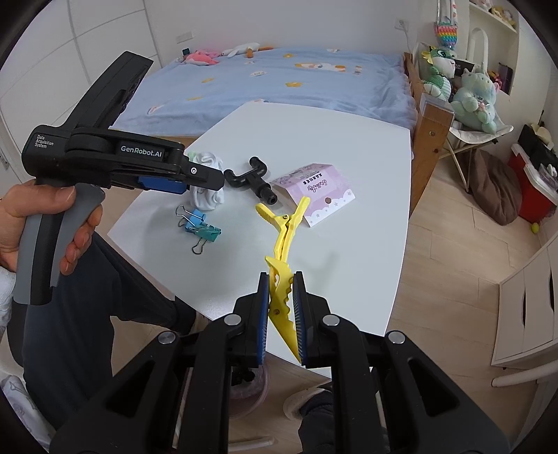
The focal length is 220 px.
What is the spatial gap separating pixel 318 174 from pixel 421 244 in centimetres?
70.1

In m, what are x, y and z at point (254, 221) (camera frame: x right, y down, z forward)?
(-0.025, -0.005, 0.217)

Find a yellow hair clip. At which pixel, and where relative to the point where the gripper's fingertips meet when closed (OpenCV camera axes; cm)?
[284,237], offset (0.2, -3.0, 0.7)

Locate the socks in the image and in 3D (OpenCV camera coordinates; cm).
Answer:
(207, 196), at (-7.6, -3.2, 22.0)

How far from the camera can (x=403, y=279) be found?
24.61 inches

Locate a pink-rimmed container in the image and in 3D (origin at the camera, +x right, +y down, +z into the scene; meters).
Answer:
(256, 382), at (-0.058, 0.415, 0.459)

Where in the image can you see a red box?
(527,183)

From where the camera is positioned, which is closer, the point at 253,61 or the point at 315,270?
the point at 315,270

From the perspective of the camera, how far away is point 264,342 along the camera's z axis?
0.251ft

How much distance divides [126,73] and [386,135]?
0.351 meters

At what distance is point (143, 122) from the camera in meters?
0.698

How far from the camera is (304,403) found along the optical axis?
0.387m

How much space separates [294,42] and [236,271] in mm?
1653

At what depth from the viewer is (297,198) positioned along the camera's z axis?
20.8 centimetres

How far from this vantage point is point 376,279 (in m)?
0.167

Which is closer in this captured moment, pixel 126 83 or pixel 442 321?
pixel 126 83

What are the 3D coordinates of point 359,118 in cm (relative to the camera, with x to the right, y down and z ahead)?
(14.2, -19.1, 32.8)

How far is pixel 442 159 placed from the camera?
3.152ft

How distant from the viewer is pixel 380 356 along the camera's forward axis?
6.3 centimetres

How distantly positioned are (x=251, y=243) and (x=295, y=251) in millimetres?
42

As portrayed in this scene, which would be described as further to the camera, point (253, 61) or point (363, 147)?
point (253, 61)
